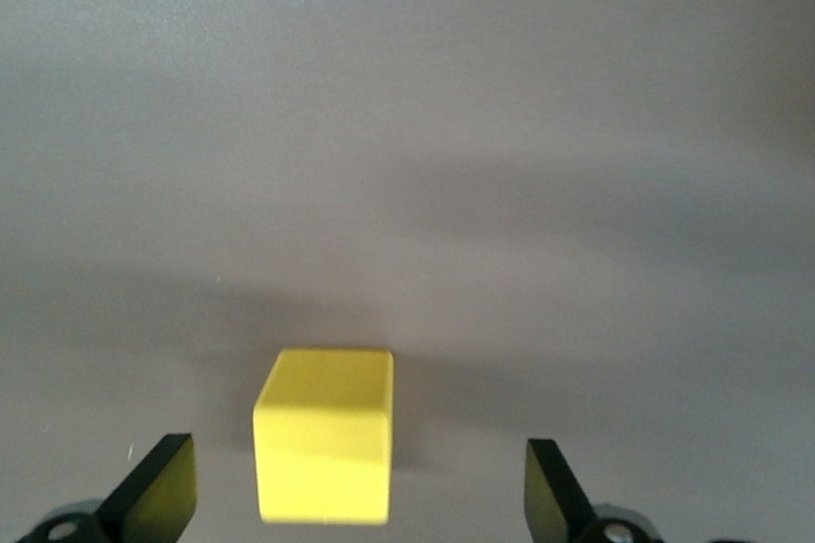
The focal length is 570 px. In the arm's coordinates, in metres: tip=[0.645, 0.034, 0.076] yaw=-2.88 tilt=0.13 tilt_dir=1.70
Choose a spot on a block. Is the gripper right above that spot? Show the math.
Block: at (323, 438)
Spot straight below the gripper: (379, 335)
Error right in the picture ~ -0.019 m
Error up in the picture ~ -0.020 m
Picture right, in the arm's axes = (cos(yaw), sin(yaw)) = (cos(-2.88), sin(-2.88)) = (-0.966, -0.259)
Picture up, in the arm's axes = (-sin(yaw), cos(yaw)) = (0.259, -0.966)
Move = error right * picture right + error up * picture up = -0.019 * (-0.966, -0.259) + (-0.020) * (0.259, -0.966) = (0.013, 0.024) m
Target = tip + move = (0.645, 0.034) + (0.013, 0.024) = (0.658, 0.058) m
Length of the move = sqrt(0.013**2 + 0.024**2) = 0.027 m
Lined up (within 0.02 m)? 0.027 >= 0.02, so no
